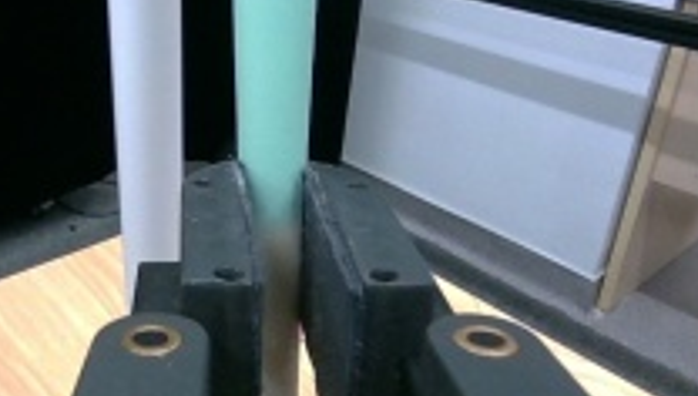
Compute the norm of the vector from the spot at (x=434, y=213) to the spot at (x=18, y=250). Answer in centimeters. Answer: It's about 104.7 centimeters.
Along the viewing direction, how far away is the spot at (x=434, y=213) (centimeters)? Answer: Its depth is about 197.0 centimeters.
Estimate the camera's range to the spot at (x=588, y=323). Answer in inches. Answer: Maybe 67.0 inches.
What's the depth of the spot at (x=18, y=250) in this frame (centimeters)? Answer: Close to 156.6 centimeters.
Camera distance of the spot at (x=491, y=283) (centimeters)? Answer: It's about 181.2 centimeters away.
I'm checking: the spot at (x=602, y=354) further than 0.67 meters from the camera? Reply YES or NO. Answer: YES.
